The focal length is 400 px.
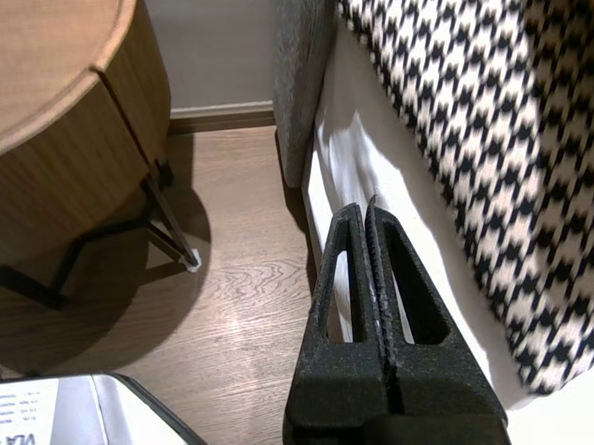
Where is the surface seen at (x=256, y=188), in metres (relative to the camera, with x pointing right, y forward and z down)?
(-0.097, 0.984, -0.084)

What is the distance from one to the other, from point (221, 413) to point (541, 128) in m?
0.742

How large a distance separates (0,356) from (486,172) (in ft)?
3.086

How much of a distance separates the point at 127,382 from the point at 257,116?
2.265ft

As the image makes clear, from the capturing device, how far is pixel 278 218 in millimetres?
951

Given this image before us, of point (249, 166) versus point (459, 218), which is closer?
point (459, 218)

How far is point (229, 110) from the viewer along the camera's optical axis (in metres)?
0.992

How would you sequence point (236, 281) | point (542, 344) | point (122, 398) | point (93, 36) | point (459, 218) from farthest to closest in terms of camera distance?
1. point (236, 281)
2. point (122, 398)
3. point (93, 36)
4. point (459, 218)
5. point (542, 344)

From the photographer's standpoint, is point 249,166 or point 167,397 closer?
point 167,397

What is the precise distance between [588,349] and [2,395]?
2.164 ft

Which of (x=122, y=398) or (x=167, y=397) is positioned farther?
(x=167, y=397)

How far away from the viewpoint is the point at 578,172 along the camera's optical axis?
227 mm

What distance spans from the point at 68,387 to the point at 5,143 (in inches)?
14.90

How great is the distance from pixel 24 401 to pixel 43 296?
28.3 cm

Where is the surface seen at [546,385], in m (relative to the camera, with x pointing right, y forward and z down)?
(0.148, 0.226, 0.097)

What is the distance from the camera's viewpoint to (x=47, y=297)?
791mm

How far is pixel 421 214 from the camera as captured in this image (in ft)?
1.085

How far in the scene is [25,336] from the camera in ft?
2.690

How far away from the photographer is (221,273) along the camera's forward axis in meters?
0.890

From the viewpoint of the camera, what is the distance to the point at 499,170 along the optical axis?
0.812 ft

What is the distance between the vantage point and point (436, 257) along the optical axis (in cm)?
31.6

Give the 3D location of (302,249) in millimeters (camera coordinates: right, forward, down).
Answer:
(15, 918, 62)

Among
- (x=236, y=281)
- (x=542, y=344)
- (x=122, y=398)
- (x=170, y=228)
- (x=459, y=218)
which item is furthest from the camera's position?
(x=236, y=281)
